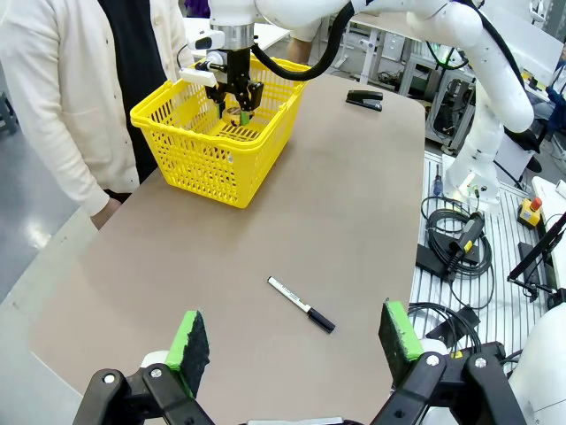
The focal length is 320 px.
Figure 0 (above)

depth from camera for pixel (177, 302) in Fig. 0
About 49.6 cm
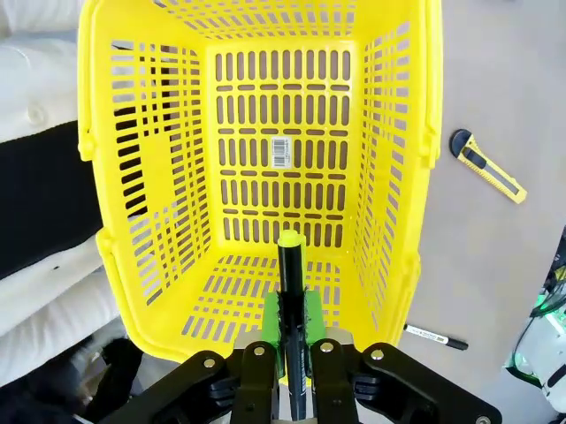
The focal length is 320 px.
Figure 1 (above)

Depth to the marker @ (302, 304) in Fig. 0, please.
About 50.7 cm
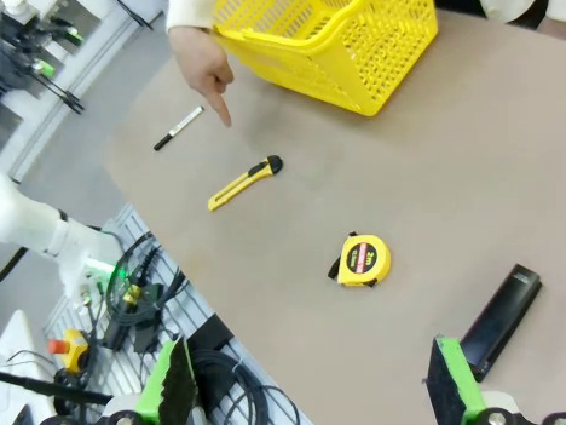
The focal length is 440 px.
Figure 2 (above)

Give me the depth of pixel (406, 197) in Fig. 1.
About 20.9 cm
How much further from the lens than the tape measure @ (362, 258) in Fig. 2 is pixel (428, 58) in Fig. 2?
About 10.7 cm
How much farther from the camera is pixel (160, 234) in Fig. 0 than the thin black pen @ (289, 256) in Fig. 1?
44.5 cm
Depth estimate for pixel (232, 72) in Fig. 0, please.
About 56.6 cm
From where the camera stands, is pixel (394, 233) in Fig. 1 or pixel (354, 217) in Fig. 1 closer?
Pixel (394, 233) in Fig. 1
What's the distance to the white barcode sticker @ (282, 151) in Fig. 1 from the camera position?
About 38.2 cm
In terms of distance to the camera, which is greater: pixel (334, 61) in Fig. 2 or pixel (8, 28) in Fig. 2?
Pixel (8, 28) in Fig. 2
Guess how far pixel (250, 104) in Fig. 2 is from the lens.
About 79.3 cm
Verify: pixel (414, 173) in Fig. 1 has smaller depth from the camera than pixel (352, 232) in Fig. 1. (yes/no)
Yes
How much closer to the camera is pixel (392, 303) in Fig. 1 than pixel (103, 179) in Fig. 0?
45.1 cm
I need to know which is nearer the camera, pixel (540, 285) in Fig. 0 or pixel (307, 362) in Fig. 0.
Pixel (307, 362) in Fig. 0
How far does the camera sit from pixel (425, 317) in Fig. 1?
About 44.8 cm
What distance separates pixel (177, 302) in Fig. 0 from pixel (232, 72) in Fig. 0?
About 43.0 cm
